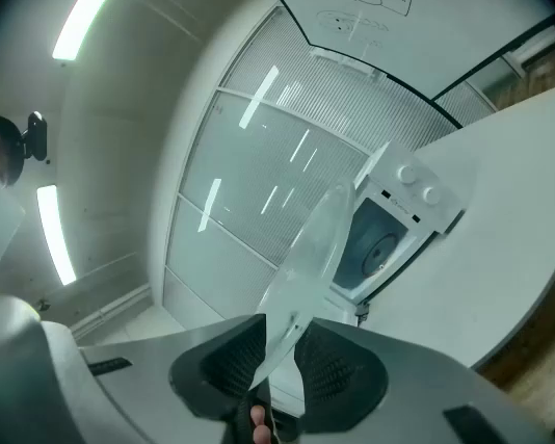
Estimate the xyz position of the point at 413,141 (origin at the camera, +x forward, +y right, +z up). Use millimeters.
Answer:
(746, 830, 521)

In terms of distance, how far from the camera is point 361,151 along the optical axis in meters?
0.883

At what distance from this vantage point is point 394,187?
0.979ft

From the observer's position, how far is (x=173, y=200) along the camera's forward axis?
1470 millimetres

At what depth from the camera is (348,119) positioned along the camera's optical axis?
863 mm

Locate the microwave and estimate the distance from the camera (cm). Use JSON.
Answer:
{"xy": [389, 233], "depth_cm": 48.7}

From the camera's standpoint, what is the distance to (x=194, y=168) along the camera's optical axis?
1.336 m

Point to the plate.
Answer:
(311, 253)

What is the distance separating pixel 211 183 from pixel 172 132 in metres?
0.761

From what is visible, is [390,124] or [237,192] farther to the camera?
[237,192]

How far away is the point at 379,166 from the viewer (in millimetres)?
298

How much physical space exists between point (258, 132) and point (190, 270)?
1.579m

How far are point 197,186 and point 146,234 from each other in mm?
1246

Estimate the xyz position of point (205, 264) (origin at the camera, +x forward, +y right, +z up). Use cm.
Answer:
(151.9, -75.8, -43.4)

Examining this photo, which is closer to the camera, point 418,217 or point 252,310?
point 418,217

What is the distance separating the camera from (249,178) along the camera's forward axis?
117.2cm

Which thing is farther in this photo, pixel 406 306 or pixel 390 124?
pixel 390 124

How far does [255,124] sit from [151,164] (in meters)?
1.358

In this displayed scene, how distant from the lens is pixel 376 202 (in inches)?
13.54
